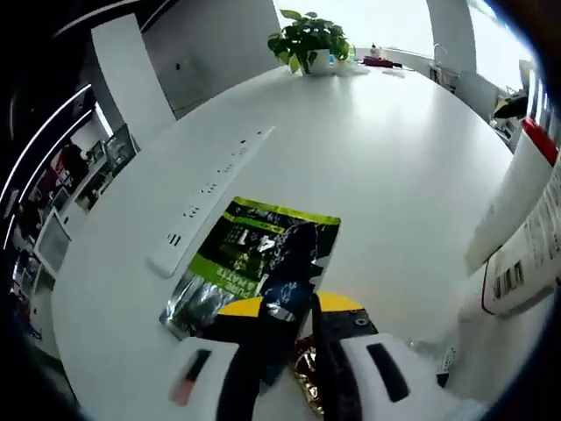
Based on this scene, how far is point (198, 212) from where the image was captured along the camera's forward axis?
0.682 ft

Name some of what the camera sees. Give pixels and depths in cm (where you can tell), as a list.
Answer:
- potted plant (307, 39)
- green-and-blue foil packet (254, 267): 14.3 cm
- white tabletop (386, 140): 22.6 cm
- small gold sachet (307, 381)
- white power strip (210, 197): 22.2 cm

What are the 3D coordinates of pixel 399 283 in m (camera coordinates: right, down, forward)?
(0.086, 0.055, 0.110)

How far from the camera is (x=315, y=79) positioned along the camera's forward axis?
1.929 feet

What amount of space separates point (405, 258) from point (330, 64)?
821mm

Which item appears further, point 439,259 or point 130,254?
point 130,254

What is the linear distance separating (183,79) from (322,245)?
3.32 m

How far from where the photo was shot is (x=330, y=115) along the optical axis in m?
0.31

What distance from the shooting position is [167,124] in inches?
79.52

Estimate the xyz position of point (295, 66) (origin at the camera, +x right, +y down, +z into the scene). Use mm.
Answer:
(59, -717, 714)

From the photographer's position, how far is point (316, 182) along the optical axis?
0.645 feet

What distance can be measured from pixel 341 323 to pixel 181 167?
34.9cm

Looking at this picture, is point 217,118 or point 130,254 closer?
point 130,254

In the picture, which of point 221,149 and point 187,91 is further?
point 187,91

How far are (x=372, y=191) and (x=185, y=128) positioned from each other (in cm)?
59.3

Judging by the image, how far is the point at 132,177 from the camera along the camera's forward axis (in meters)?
0.38

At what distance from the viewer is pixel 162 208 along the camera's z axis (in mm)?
236

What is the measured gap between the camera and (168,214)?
22.2 centimetres
